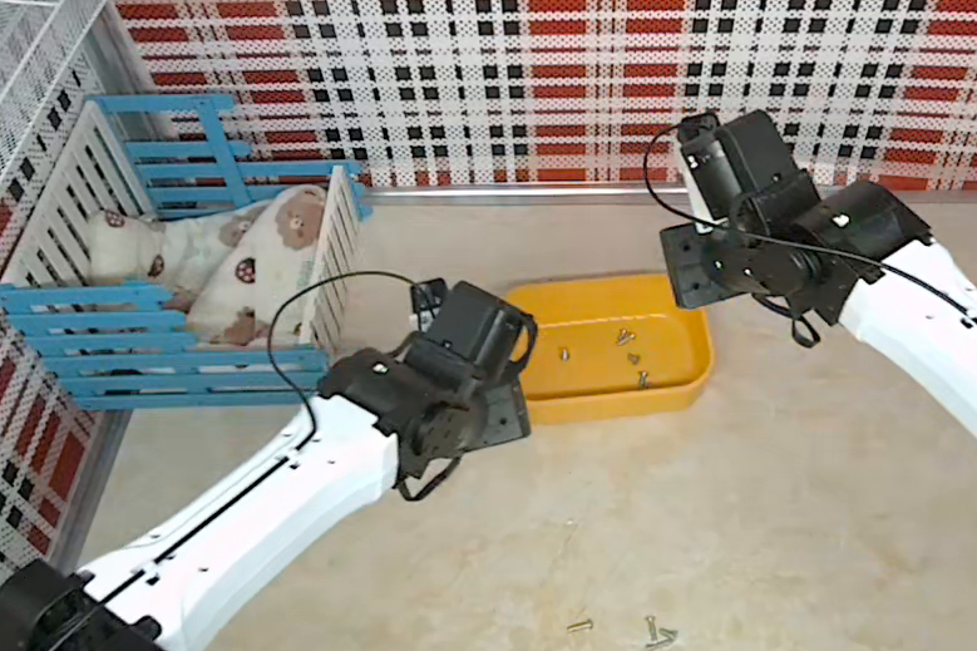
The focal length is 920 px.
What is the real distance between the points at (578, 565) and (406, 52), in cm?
63.7
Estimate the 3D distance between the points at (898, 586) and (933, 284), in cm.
48.3
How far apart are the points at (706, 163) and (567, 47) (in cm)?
54.7
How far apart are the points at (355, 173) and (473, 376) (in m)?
0.72
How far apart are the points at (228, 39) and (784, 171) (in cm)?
77.6
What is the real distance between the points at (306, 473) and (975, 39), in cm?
94.9
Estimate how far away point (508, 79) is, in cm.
116.5
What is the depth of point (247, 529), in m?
0.49
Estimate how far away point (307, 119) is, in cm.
121.0
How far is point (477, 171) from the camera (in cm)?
128.3
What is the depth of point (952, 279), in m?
0.54
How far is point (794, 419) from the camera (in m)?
1.02
